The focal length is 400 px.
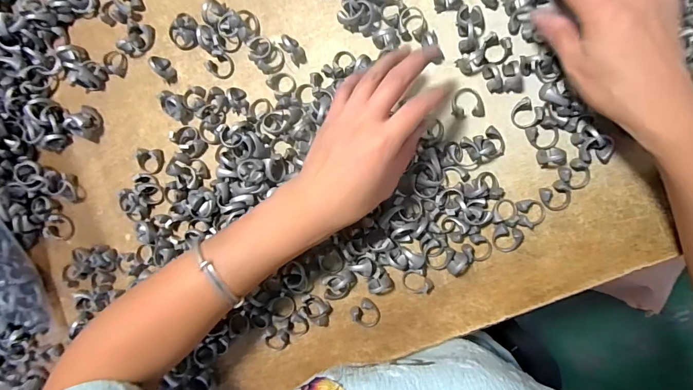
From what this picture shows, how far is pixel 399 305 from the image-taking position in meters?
0.369

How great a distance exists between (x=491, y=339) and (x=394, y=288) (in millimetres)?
217

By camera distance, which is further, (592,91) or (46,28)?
(46,28)

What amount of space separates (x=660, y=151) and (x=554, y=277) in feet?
0.442

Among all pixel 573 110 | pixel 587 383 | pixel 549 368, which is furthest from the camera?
pixel 587 383

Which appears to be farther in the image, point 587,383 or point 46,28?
point 587,383

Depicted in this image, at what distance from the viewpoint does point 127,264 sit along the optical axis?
39.4 centimetres

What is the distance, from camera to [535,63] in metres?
0.328

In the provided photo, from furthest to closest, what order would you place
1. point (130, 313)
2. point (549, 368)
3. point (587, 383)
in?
1. point (587, 383)
2. point (549, 368)
3. point (130, 313)

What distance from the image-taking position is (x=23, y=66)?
0.389m

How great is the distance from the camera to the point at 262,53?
35.9 cm

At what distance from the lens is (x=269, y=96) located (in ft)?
1.233

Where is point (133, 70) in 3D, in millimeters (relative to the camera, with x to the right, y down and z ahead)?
(-211, -123, 391)

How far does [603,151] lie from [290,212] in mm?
260

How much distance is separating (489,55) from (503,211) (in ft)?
0.445

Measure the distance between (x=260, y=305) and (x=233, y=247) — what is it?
0.098m

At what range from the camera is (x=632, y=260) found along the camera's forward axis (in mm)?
335

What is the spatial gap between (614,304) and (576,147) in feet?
2.904

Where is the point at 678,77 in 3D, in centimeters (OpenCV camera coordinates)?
(20.8, -7.4, 24.8)

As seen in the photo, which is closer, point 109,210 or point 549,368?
point 109,210

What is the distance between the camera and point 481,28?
1.122ft

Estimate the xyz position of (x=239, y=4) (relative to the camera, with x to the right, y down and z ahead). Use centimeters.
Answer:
(-10.0, -17.7, 37.0)

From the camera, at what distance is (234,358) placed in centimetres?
39.0
